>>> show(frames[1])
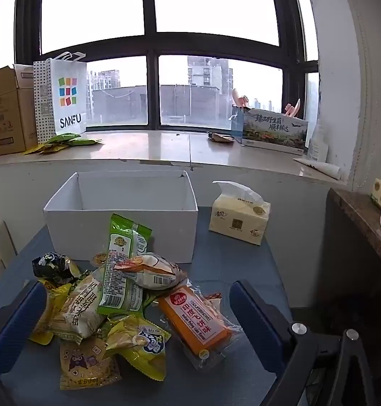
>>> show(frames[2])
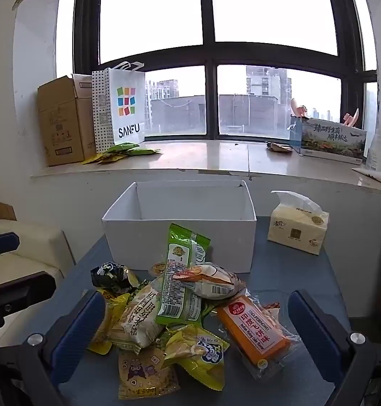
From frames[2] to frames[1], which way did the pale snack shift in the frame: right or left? left
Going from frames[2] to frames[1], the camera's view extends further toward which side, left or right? right
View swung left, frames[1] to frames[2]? yes
